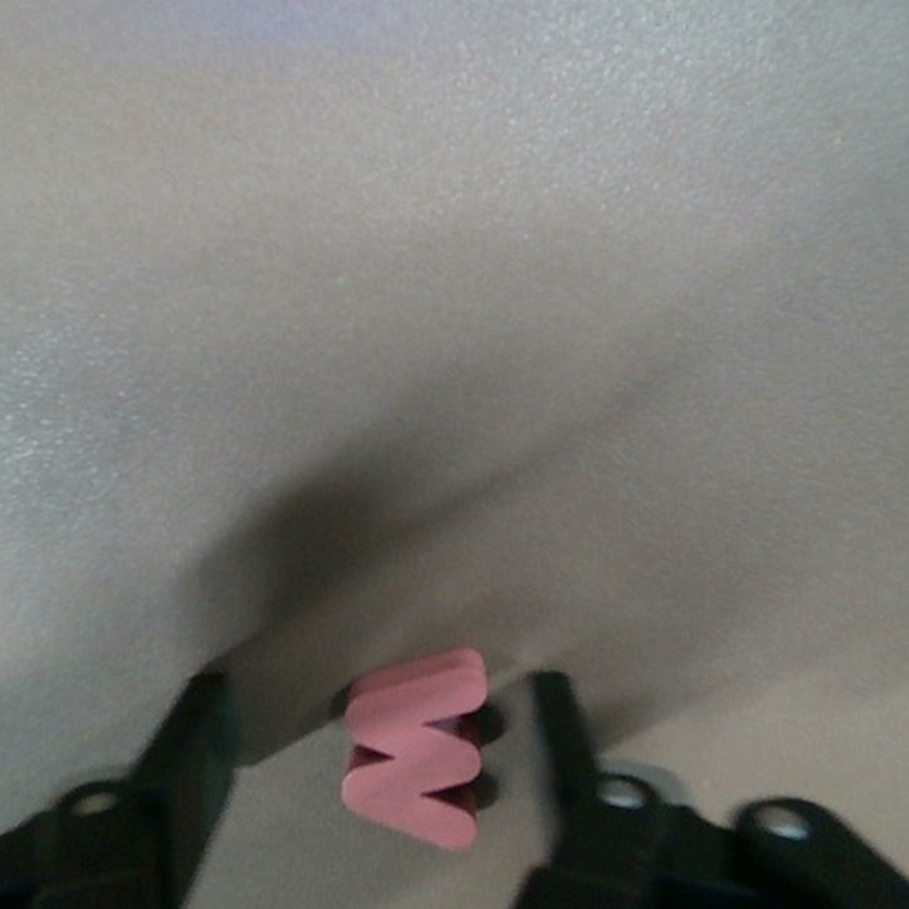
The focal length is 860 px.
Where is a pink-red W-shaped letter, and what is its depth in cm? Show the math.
Pixel: (419, 753)
Edges: (404, 833), (419, 659)
Size in the image = sqrt((419 - 404)**2 + (833 - 659)**2) = 175 px
Real size ~ 3.2 cm
Depth = focal length * real size / size in the image = 860 * 3.2 / 175 = 15.7 cm
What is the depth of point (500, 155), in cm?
13.2
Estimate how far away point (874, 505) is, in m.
0.14
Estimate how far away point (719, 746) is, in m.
0.15
